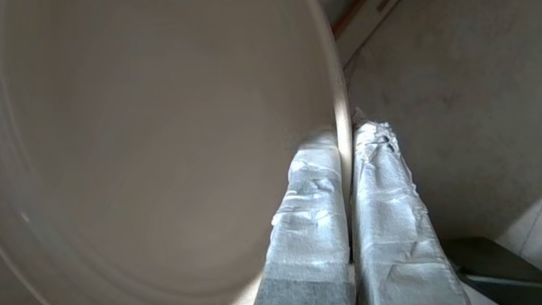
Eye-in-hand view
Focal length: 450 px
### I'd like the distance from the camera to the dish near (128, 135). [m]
It's roughly 0.205 m from the lens.

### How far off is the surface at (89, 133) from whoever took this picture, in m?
Maybe 0.211 m.

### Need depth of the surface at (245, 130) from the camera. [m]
It's about 0.178 m away.

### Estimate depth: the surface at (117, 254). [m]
Depth: 0.206 m.

